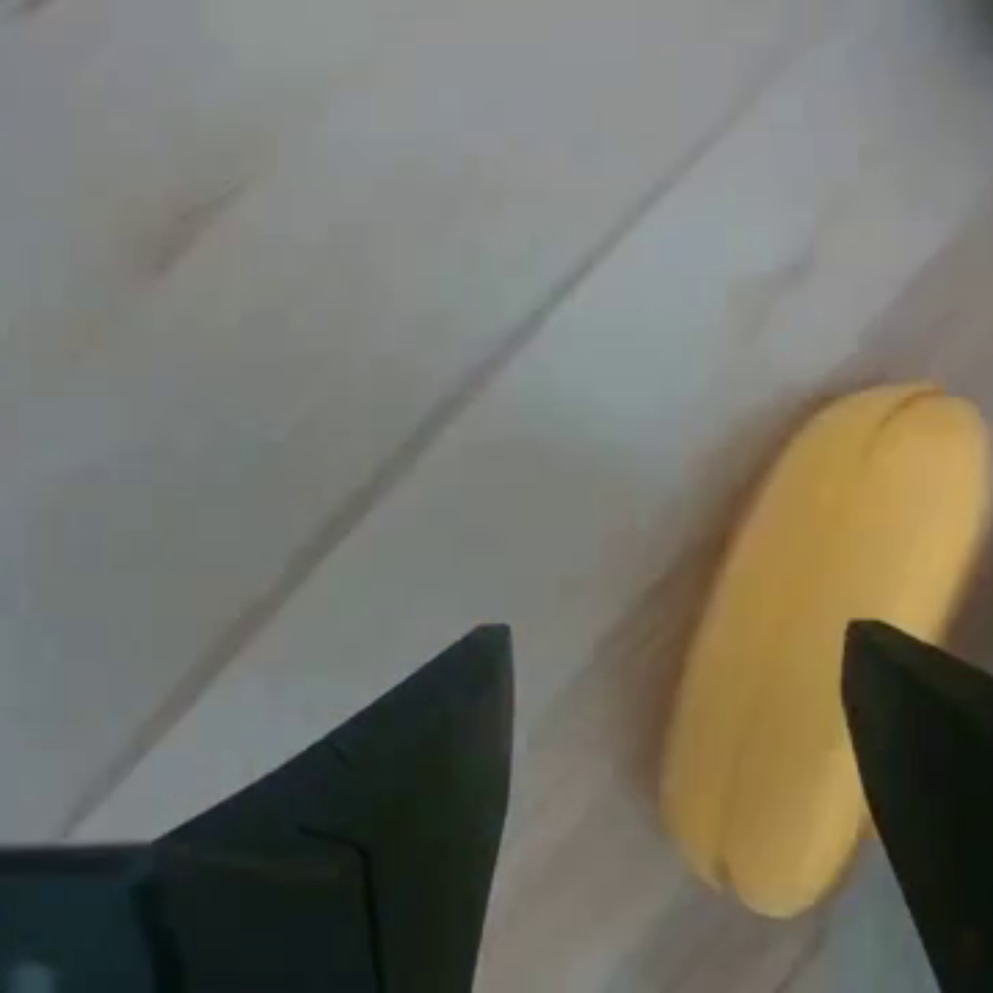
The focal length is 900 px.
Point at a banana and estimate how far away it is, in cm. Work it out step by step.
Pixel: (853, 547)
Opposite edges: (715, 886), (919, 388)
Size in the image = √((919 − 715)² + (886 − 388)²) = 538 px
True size ≈ 8.6 cm
Depth = focal length × true size / size in the image = 900 × 8.6 / 538 = 14.4 cm
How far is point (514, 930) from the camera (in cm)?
15.2
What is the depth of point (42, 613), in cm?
12.3
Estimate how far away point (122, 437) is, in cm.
12.4
